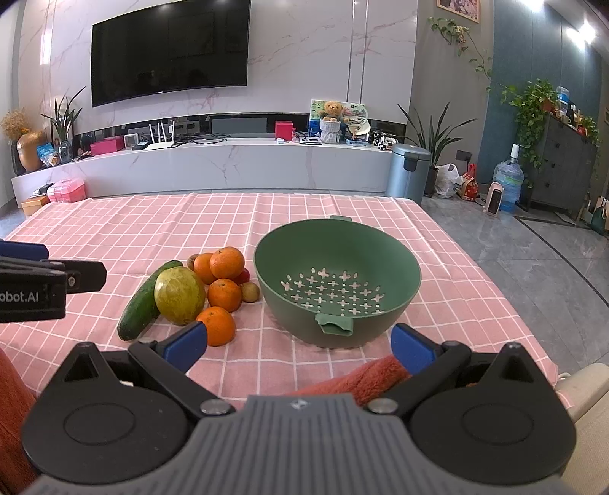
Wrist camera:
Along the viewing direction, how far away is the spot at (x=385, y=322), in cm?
Approx. 26cm
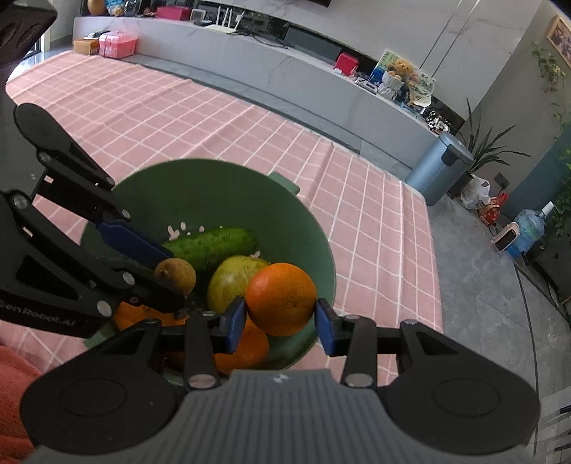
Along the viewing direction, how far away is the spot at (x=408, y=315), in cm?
Approx. 30cm
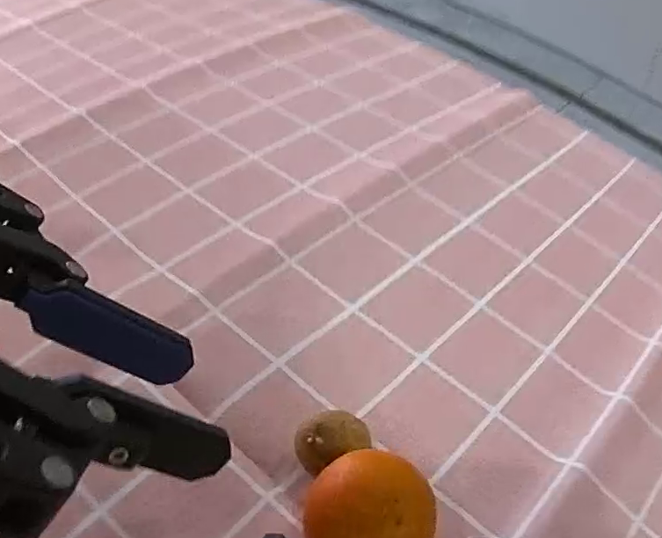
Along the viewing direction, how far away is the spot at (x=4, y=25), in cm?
Approx. 49cm
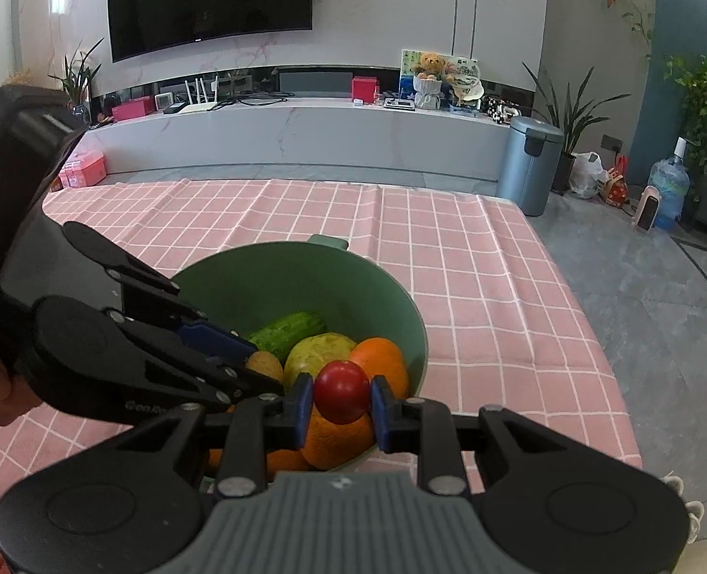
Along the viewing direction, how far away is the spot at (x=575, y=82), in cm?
Approx. 144cm
